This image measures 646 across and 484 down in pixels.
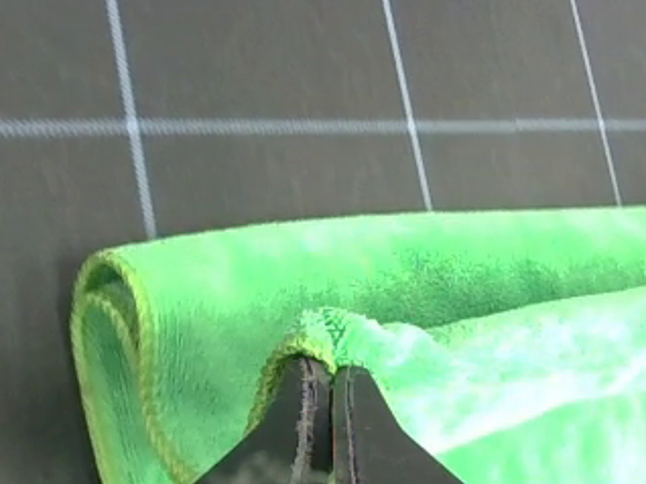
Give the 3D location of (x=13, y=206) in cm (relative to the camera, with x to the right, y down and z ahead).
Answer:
(-8.0, -0.9, 21.0)

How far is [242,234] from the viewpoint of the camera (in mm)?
215

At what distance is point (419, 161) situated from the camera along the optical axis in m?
0.29

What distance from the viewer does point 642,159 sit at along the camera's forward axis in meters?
0.36

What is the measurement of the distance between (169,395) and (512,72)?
0.21m

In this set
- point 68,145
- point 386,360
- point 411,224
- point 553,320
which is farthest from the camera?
point 411,224

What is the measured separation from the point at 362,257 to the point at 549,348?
0.06m

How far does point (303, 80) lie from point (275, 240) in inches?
2.90

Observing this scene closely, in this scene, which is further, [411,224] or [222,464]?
[411,224]

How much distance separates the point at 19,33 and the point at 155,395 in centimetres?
10.8

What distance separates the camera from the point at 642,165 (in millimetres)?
360

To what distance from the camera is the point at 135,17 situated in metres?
0.24

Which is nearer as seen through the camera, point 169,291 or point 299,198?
point 169,291

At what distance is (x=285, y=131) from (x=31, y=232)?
8.7 centimetres

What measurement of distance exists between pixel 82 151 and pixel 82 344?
54mm

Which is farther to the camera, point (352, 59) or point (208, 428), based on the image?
point (352, 59)

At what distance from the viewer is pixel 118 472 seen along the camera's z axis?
0.651 ft

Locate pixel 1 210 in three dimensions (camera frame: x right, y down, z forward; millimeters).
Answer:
(-83, -8, 208)

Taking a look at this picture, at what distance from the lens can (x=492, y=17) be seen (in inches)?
12.88

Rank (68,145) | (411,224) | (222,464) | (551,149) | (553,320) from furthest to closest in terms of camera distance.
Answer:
(551,149), (411,224), (68,145), (553,320), (222,464)

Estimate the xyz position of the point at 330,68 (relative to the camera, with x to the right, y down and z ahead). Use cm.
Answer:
(0.3, -5.9, 27.6)

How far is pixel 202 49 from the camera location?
0.25 metres

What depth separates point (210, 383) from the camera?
0.19 metres
